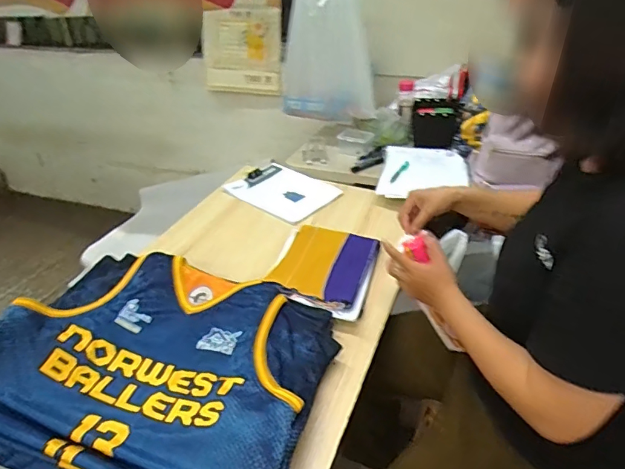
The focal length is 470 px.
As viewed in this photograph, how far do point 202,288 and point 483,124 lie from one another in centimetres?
92.6

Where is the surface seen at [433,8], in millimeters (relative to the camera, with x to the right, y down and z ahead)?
(405, -757, 1583)

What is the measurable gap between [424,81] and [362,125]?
0.270 m

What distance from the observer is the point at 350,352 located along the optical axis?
870mm

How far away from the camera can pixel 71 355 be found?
2.513 feet

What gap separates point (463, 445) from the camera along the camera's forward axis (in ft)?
2.510

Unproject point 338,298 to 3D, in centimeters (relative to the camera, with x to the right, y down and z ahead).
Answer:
(5.3, 12.9, 95.8)

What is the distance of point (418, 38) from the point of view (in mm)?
1651

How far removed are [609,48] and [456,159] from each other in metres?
0.828

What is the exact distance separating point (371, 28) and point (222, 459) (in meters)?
1.517

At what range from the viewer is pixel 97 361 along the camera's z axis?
30.49 inches

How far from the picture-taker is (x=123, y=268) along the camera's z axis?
939mm

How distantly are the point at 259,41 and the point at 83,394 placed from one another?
1509mm

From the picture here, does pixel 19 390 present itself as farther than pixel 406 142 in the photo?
No

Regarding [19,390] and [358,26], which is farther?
[358,26]

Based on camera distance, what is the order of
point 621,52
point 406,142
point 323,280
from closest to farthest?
point 621,52
point 323,280
point 406,142

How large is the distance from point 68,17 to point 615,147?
2.316m

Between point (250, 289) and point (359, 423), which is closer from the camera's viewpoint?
point (250, 289)

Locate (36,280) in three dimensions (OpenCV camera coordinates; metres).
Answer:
(-1.234, 0.207, 2.117)

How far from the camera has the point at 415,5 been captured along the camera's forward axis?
1.591 m

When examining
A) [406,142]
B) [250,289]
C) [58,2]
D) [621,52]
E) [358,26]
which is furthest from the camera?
[58,2]

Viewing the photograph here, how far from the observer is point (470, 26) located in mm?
1567

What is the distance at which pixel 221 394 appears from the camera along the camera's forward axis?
71.5 centimetres
